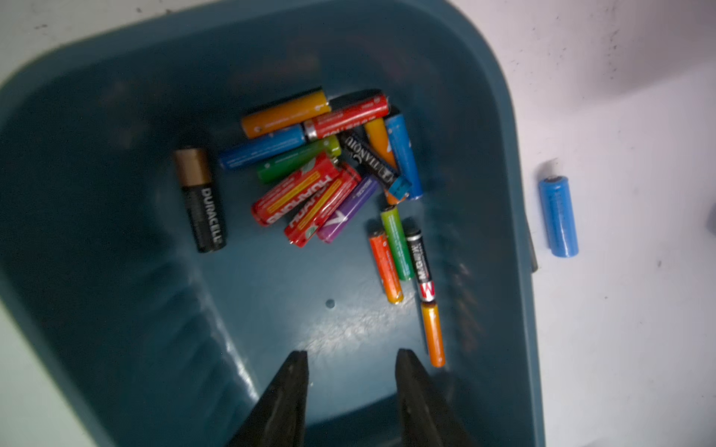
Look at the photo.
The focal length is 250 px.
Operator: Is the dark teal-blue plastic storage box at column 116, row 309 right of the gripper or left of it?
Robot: Left.
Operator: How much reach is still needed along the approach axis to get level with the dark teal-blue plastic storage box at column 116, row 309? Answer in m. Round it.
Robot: 0.01 metres.
